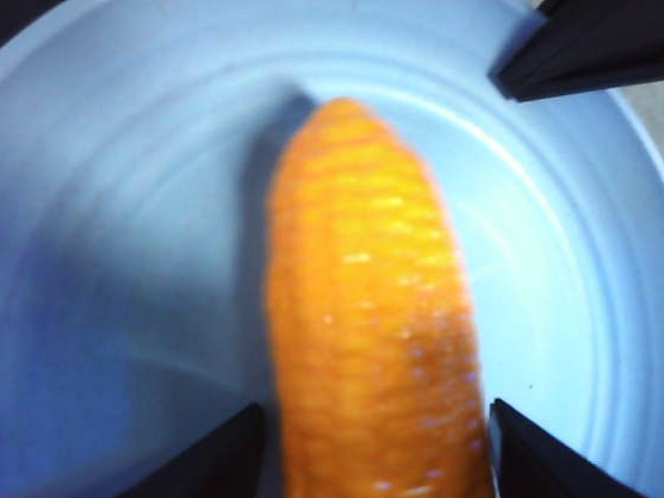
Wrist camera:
The plate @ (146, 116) lies roughly nine centimetres from the fingertips.
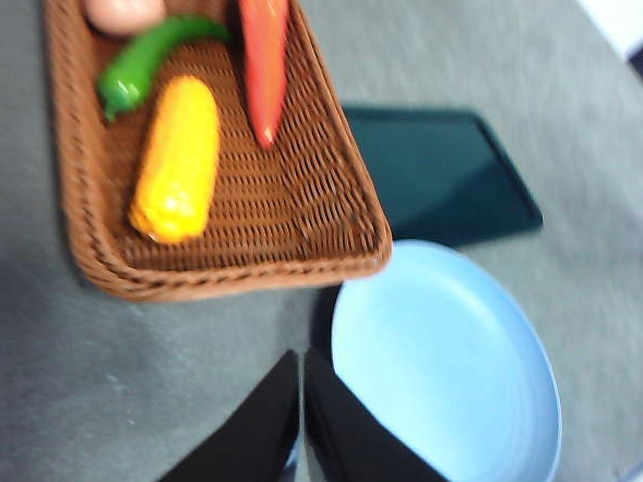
The orange-yellow corn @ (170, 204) lies roughly eighteen centimetres from the fingertips.
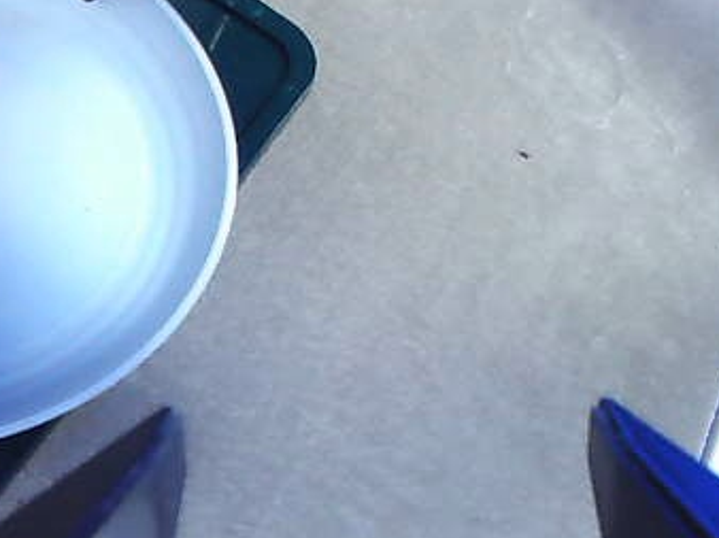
The plate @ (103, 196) lies roughly twenty-eight centimetres from the fingertips.
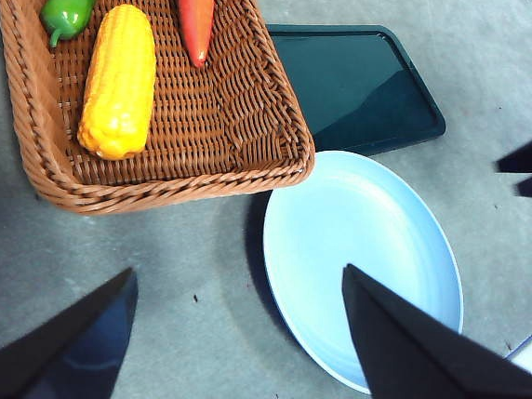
The green pepper lies roughly twenty-seven centimetres from the fingertips.
